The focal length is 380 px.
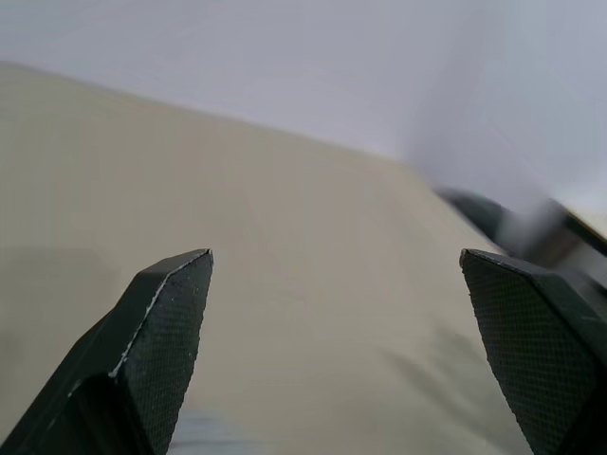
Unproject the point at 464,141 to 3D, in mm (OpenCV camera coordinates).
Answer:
(372, -209, 854)

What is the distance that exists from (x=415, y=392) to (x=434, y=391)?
0.022 meters

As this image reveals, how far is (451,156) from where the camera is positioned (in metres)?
0.868

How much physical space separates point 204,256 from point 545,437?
3.31 inches

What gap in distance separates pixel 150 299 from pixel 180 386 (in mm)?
24

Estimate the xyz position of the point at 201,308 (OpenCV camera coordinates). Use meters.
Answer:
(-0.027, 0.020, 0.097)

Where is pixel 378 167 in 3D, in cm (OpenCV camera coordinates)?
(16.4, -14.1, 81.5)

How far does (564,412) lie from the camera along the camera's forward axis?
6.4cm

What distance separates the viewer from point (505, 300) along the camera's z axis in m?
0.081

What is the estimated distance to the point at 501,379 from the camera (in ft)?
0.273

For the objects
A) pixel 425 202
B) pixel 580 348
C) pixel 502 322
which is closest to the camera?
pixel 580 348

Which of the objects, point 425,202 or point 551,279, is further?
point 425,202

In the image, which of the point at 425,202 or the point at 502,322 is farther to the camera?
the point at 425,202

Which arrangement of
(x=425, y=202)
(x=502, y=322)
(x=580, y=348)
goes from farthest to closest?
(x=425, y=202) > (x=502, y=322) > (x=580, y=348)

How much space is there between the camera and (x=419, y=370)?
340mm

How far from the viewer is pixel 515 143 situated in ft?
2.999

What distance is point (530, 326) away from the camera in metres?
0.073

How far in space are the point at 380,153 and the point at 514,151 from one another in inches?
14.92

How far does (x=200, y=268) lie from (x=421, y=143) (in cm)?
81.5

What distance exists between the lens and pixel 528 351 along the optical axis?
2.88 inches

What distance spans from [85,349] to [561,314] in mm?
83

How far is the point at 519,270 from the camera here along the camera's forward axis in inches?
3.06
